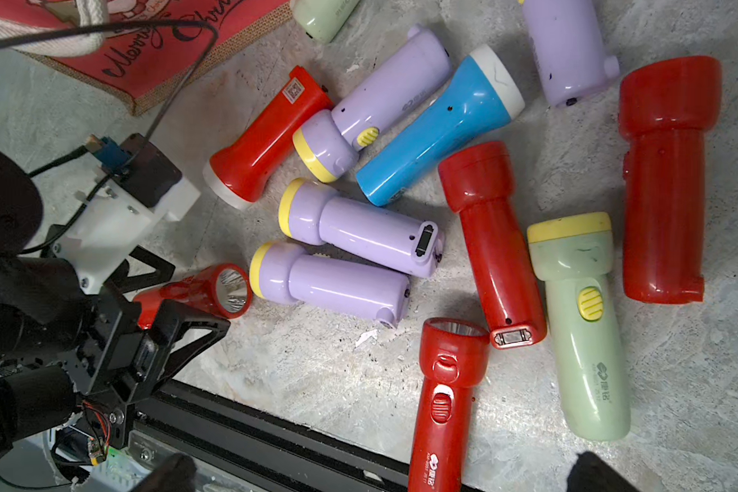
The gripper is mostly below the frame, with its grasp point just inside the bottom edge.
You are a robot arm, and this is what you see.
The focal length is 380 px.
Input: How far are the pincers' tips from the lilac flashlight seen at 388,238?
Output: ~17.9 cm
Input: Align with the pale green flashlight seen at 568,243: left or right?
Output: Right
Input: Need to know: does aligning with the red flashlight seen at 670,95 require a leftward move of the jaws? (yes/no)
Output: No
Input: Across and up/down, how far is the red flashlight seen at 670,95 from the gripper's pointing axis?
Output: Right: 15.3 cm, then up: 7.1 cm
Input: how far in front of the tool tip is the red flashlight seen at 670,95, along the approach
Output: ~15.3 cm
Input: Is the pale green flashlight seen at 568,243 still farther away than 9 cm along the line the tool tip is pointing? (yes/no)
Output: Yes
